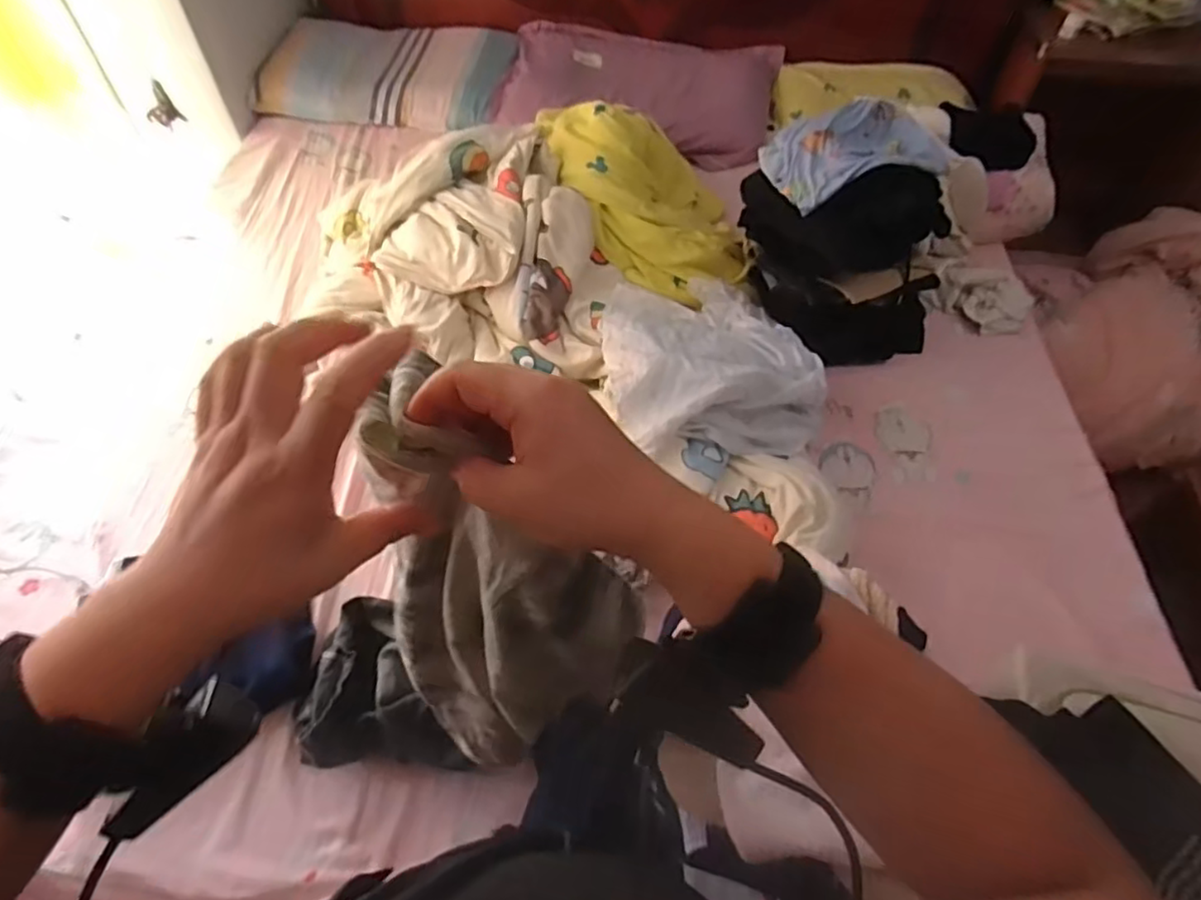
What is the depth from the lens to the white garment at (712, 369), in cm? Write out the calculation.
Edges: (602, 369), (824, 369)
Real span across the view ≈ 36.5 cm
Span in pixels = 824 - 602 = 222 px
Focal length ≈ 650 px
Depth = focal length * real span / span in pixels = 650 * 36.5 / 222 = 106.9 cm
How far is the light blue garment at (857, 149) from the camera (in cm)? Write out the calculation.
Edges: (764, 175), (928, 129)
Real span across the view ≈ 27.2 cm
Span in pixels = sqrt((928 - 764)^2 + (175 - 129)^2) = 170 px
Depth = focal length * real span / span in pixels = 650 * 27.2 / 170 = 104.0 cm
